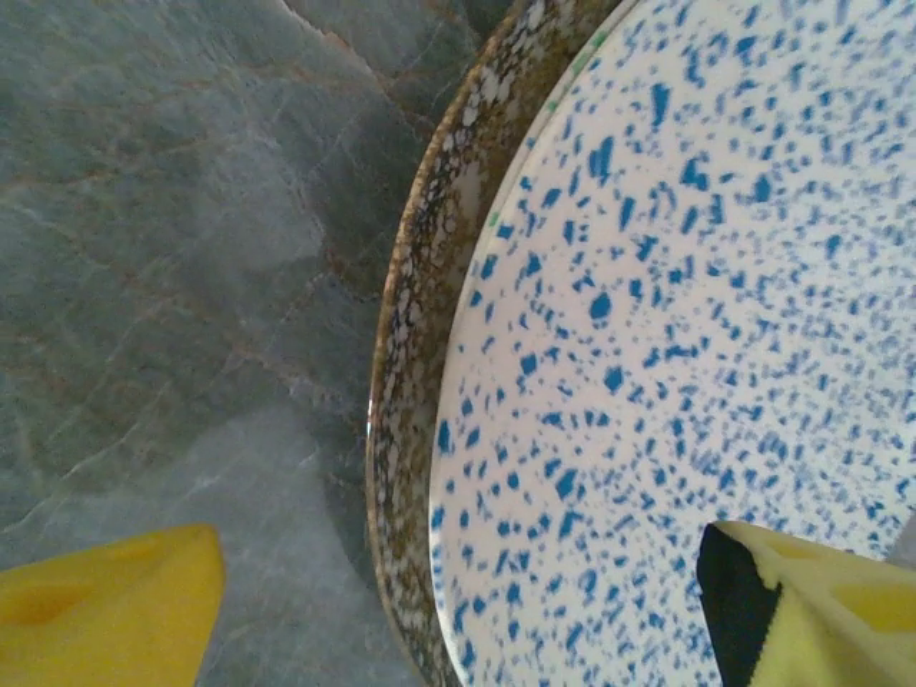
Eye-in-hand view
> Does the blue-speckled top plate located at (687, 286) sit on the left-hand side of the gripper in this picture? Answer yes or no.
no
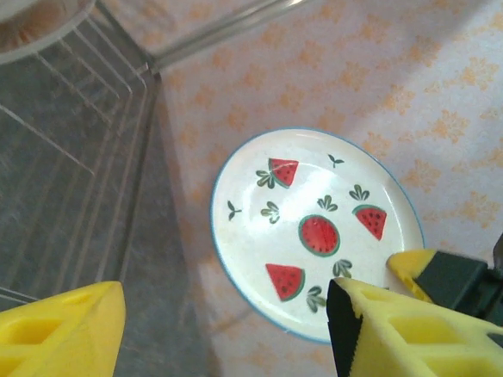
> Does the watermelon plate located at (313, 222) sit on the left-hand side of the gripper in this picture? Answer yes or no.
no
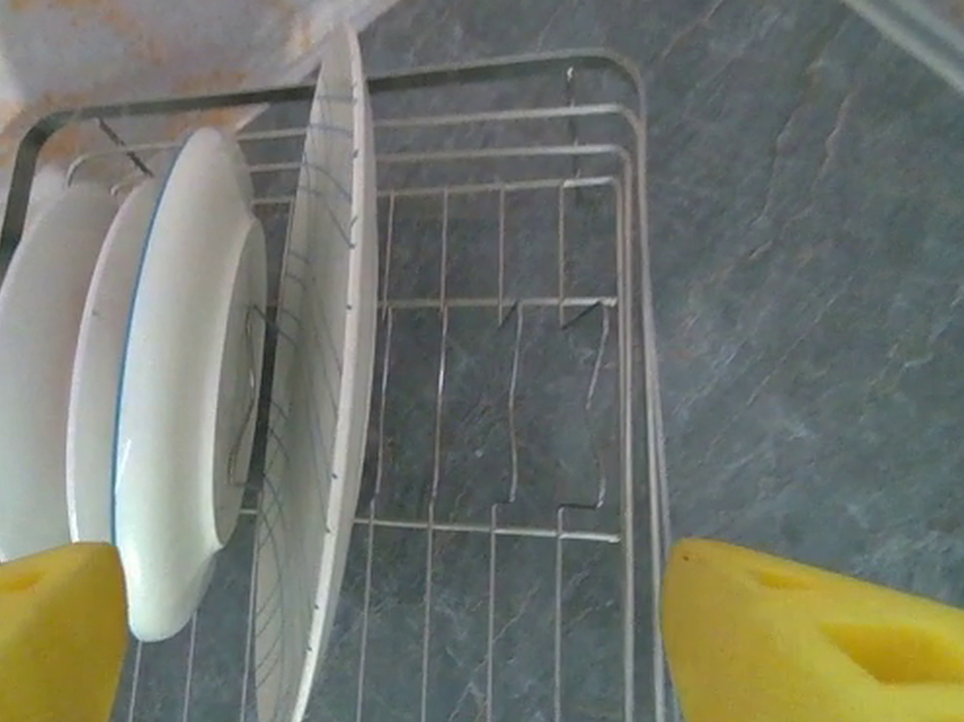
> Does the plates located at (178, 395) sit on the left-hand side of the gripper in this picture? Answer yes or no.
yes
